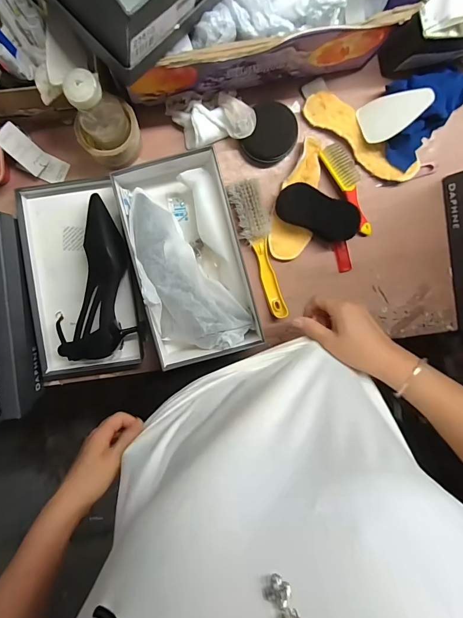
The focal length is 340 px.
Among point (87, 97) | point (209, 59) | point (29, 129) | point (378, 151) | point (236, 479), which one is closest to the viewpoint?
point (236, 479)

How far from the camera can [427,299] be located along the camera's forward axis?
2.100ft

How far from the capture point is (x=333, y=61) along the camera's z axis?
0.498 m

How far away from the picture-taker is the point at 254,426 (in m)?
0.329

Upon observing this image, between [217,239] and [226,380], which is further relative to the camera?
[217,239]

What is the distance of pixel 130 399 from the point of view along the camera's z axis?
1413mm

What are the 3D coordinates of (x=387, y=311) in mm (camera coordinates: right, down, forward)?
(256, -4, 626)

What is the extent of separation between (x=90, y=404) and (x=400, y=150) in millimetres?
1299

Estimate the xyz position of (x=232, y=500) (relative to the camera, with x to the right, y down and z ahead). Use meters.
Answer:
(-0.002, 0.126, 0.252)

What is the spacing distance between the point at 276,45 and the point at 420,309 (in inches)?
18.77

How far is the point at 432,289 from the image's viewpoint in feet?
2.097

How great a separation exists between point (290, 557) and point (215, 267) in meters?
0.402

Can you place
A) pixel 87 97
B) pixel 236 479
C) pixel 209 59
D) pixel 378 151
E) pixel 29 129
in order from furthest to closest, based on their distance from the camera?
pixel 378 151, pixel 29 129, pixel 209 59, pixel 87 97, pixel 236 479

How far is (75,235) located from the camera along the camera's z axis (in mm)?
534

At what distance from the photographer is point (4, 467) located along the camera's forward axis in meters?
1.144

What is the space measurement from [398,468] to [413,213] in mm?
480

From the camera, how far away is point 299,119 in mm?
549

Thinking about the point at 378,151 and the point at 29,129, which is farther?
the point at 378,151

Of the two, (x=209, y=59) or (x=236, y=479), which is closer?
(x=236, y=479)

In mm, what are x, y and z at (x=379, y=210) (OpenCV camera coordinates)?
(244, -173, 604)

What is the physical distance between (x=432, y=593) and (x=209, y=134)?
53.6 centimetres

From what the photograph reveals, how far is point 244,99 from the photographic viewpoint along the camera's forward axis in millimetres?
527

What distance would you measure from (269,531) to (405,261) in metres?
0.529
